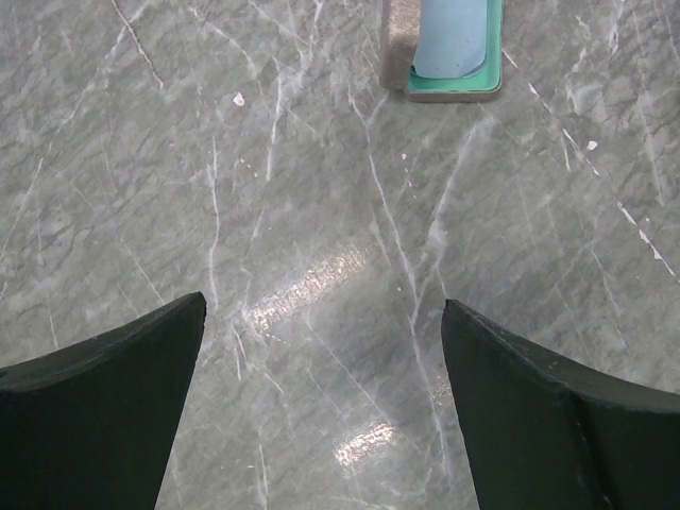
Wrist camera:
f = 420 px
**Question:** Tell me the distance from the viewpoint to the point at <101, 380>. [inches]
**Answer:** 3.4 inches.

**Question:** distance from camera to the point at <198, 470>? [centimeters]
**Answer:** 30.8 centimeters.

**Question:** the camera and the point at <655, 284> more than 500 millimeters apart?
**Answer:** No.

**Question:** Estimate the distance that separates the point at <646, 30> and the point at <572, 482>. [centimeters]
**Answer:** 33.6 centimeters.

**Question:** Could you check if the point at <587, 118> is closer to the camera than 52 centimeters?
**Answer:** Yes.

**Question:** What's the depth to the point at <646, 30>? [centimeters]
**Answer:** 28.3 centimeters.

